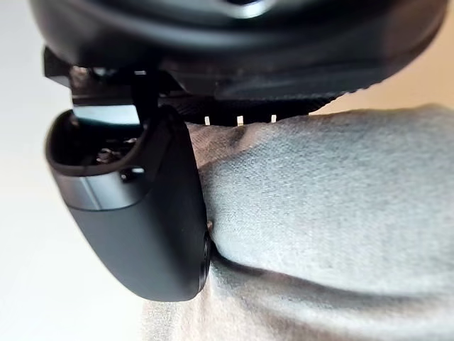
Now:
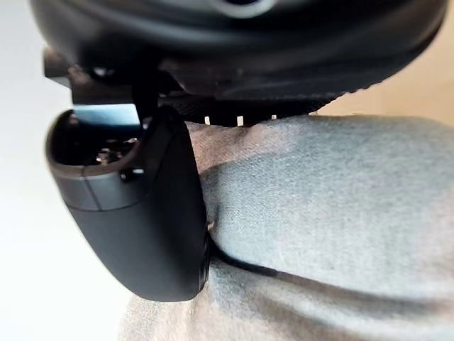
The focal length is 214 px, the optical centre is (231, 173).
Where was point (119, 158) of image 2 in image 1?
on the gripper
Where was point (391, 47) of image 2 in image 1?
on the gripper
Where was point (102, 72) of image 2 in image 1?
on the gripper
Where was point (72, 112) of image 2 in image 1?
on the gripper
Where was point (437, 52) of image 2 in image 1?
hidden
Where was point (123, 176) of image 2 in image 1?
on the gripper
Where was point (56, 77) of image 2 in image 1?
on the gripper
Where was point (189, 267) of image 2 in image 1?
on the gripper
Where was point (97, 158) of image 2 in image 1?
on the gripper
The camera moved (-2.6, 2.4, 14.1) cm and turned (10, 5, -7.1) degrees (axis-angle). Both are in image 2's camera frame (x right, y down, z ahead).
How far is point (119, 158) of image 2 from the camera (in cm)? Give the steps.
In image 1: it moves with the camera, so can't triangulate
Depth by eye: about 5.3 cm
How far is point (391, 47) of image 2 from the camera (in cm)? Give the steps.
In image 1: it moves with the camera, so can't triangulate
Depth by eye: about 4.8 cm
